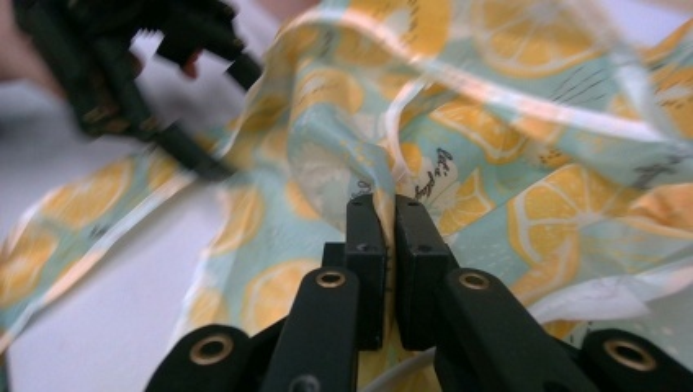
> Estimate the distance from the camera to the surface at (x=316, y=299).
A) 3.4 centimeters
B) 1.8 centimeters
C) 6.2 centimeters
C)
> Determine whether the surface at (x=71, y=62) or the surface at (x=375, y=219) is closer to the camera.
A) the surface at (x=375, y=219)
B) the surface at (x=71, y=62)
A)
> depth of the surface at (x=228, y=38)
A) 7.1 centimeters
B) 12.3 centimeters
C) 21.5 centimeters
D) 4.0 centimeters
C)
> Would the surface at (x=224, y=211) be more than 10 centimeters from the camera in this shot?
A) Yes
B) No
A)
> For this image, determine the depth of the surface at (x=211, y=38).
A) 2.3 centimeters
B) 10.0 centimeters
C) 4.7 centimeters
D) 21.0 centimeters
D)
> Say the depth of the surface at (x=281, y=260).
A) 59.3 centimeters
B) 18.7 centimeters
C) 33.3 centimeters
B)
> Distance, the surface at (x=316, y=299) to the surface at (x=71, y=62)?
A) 17.0 centimeters
B) 8.4 centimeters
A)
